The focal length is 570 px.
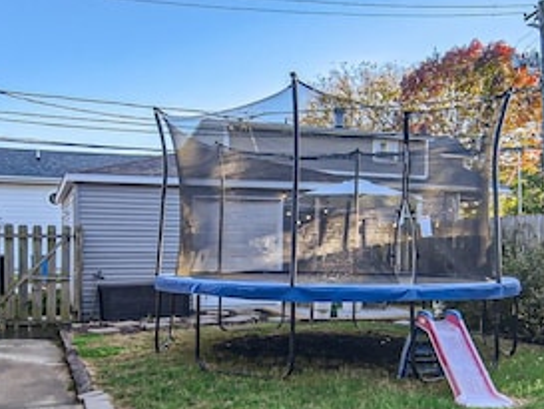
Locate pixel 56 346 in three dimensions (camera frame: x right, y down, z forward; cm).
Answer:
(-270, 179, 691)

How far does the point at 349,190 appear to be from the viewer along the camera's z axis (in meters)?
8.29

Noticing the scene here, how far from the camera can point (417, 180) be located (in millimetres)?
6313

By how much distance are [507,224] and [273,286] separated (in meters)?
4.84

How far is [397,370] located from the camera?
5.20 metres

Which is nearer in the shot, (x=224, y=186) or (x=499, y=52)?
(x=224, y=186)

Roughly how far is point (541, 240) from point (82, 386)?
19.9 feet

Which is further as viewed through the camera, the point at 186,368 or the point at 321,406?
the point at 186,368

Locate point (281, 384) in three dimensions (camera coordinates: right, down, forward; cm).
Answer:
(8, 153, 466)

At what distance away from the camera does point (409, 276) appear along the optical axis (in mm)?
6080

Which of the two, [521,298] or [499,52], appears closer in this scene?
[521,298]

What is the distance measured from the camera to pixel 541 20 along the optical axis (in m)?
17.4

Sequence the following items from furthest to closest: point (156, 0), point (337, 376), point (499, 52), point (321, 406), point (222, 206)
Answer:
1. point (499, 52)
2. point (156, 0)
3. point (222, 206)
4. point (337, 376)
5. point (321, 406)

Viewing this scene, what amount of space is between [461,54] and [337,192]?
624 inches

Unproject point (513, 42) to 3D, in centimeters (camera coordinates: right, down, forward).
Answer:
(829, -544, 2029)

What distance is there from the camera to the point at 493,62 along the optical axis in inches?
833

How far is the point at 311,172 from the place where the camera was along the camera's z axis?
8.32 meters

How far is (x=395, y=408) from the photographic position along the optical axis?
13.0ft

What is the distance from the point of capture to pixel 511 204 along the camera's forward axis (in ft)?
77.3

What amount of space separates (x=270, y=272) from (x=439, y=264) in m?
2.24

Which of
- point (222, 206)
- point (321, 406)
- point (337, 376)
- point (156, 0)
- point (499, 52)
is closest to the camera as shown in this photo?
point (321, 406)

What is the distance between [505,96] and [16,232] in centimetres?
677

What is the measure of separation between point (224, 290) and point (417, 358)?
1824 millimetres
